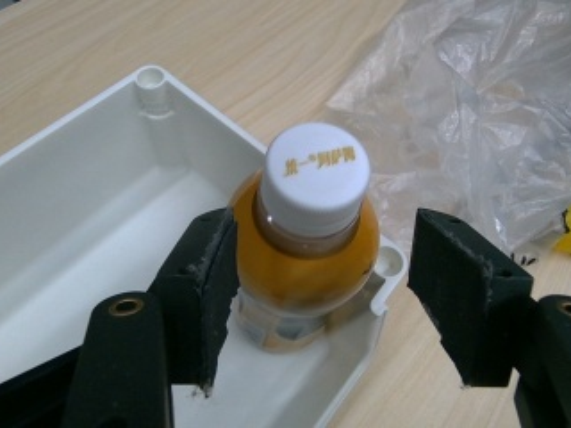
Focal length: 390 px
If I'm looking through this camera, how far away is point [480, 84] (millimeters)? Format: JSON Answer: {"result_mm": 259}
how much deeper in the frame is point [357, 409] than the orange juice bottle located at [309, 248]
[millimeters] Format: JSON Answer: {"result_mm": 110}
How far would I have to move to get from point [375, 16] to point [329, 34] in a straight line (millimeters)? Format: JSON Answer: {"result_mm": 59}
